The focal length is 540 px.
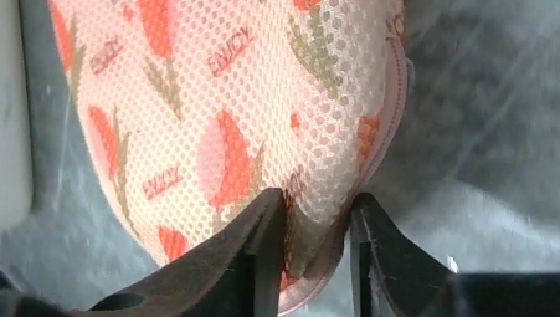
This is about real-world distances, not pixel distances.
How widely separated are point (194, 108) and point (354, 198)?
0.065m

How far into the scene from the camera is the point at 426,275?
0.083m

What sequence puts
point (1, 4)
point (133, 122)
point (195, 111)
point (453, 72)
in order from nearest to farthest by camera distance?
point (453, 72), point (195, 111), point (133, 122), point (1, 4)

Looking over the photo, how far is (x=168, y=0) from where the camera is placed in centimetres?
17.1

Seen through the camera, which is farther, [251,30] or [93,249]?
[93,249]

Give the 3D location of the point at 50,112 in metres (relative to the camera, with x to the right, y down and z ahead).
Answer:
(-0.147, -0.030, 0.364)

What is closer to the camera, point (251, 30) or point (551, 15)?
point (551, 15)

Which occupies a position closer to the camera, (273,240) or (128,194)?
(273,240)

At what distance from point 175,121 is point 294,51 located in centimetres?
6.5

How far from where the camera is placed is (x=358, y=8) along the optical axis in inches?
4.57

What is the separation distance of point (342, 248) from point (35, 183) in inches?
13.04

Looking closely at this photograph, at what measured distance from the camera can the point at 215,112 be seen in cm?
16.6

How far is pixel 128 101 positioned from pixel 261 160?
64 millimetres

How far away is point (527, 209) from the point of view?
143mm

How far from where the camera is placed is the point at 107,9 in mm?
192

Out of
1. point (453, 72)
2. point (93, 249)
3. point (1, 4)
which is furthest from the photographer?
point (93, 249)

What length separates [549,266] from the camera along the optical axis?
5.61 inches

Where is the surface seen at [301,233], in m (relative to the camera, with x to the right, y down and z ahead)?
(0.006, 0.019, 0.140)

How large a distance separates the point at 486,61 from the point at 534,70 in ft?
0.044

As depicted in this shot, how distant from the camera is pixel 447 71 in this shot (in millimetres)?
150

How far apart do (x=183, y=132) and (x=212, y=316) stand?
111mm

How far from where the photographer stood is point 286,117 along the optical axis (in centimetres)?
14.1

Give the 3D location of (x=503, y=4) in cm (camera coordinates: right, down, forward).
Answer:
(5.9, -4.0, 13.4)
